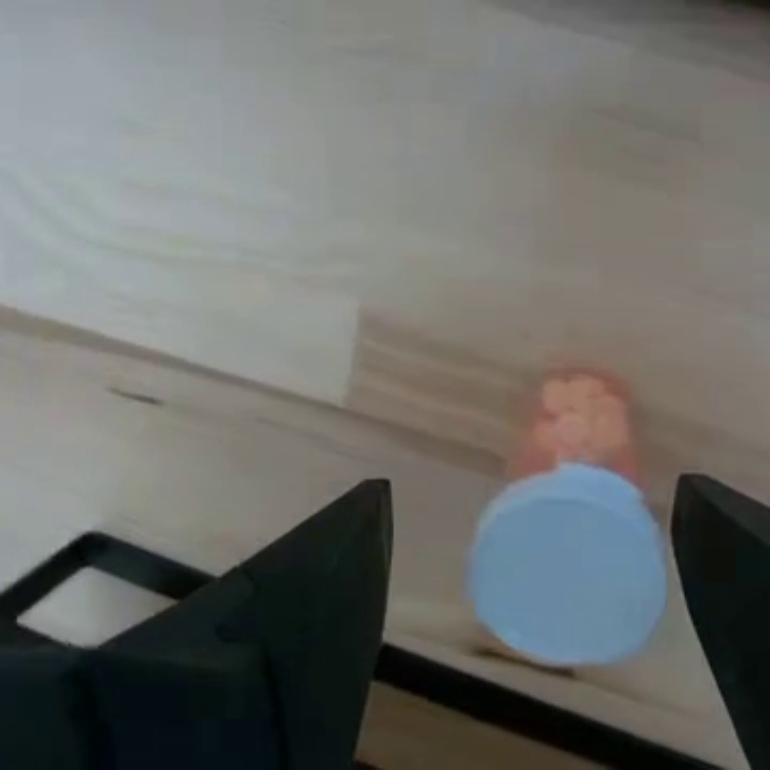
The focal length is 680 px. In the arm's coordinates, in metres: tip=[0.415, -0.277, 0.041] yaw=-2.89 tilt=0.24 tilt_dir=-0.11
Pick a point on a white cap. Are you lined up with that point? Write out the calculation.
White cap: pixel (567, 561)
Spot straight below the gripper: (523, 503)
Error right in the image ≈ 0.007 m
Error up in the image ≈ -0.003 m
Image right, in the arm's axes = (cos(yaw), sin(yaw)) = (cos(-2.89), sin(-2.89)) = (-0.969, -0.249)
Image up, in the arm's axes = (-sin(yaw), cos(yaw)) = (0.249, -0.969)
Move = error right × image right + error up × image up = 0.007 × (-0.969, -0.249) + (-0.003) × (0.249, -0.969) = (-0.008, 0.001) m
New position = tip + move = (0.415, -0.277) + (-0.008, 0.001) = (0.407, -0.276) m
Distance to move = √((-0.008)² + 0.001²) = 0.008 m
Lined up (within 0.02 m)? 0.008 < 0.02, so yes
